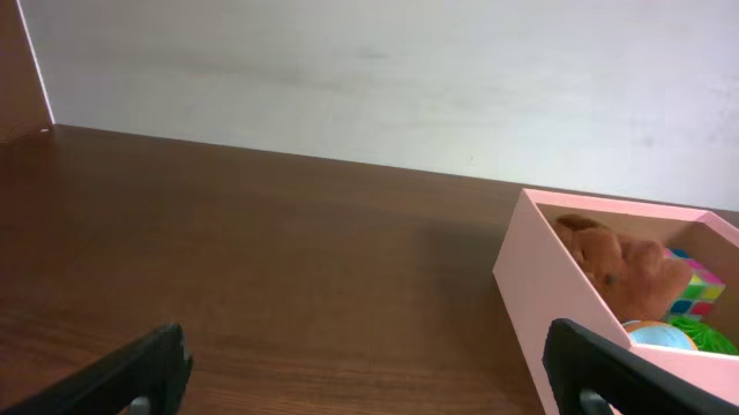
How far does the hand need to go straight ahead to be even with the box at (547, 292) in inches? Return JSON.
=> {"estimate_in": 6.4}
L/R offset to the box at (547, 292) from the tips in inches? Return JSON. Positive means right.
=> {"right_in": 5.4}
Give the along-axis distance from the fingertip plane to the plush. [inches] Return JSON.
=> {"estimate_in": 6.8}
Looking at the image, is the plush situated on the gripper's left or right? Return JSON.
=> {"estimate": "right"}
